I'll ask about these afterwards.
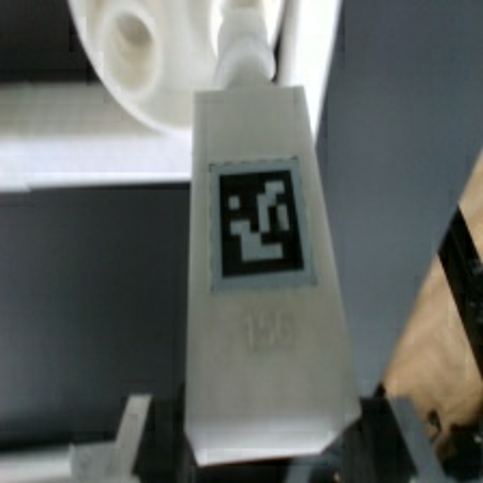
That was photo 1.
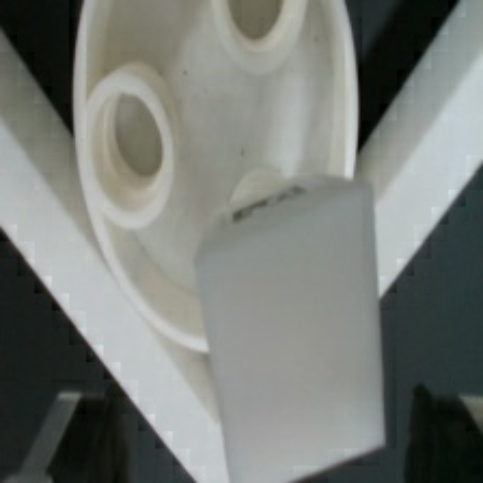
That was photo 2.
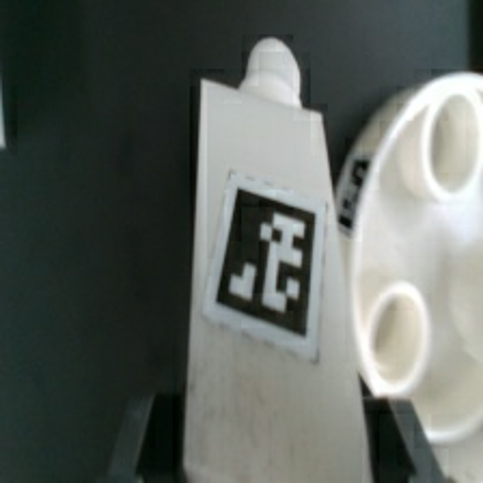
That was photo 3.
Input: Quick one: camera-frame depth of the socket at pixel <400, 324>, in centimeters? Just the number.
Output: 18.0
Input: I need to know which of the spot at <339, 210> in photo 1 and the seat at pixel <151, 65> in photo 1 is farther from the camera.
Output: spot at <339, 210> in photo 1
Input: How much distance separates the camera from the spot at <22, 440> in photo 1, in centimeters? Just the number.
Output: 39.5
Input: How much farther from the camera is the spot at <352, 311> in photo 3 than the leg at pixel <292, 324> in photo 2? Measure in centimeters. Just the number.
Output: 8.8
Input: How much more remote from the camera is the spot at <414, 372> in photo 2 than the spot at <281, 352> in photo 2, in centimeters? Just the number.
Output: 11.7
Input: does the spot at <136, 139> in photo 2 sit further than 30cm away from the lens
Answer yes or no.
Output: No.
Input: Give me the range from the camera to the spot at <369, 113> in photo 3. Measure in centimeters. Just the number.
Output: 18.2
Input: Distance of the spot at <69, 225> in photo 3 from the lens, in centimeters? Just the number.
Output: 17.4
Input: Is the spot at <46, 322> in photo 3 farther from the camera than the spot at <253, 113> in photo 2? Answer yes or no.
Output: Yes.
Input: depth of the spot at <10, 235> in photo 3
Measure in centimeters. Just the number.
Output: 17.2
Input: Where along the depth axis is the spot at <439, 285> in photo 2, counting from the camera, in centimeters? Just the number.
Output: 17.8
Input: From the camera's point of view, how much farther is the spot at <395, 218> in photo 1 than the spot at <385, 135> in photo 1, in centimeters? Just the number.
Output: 4.4
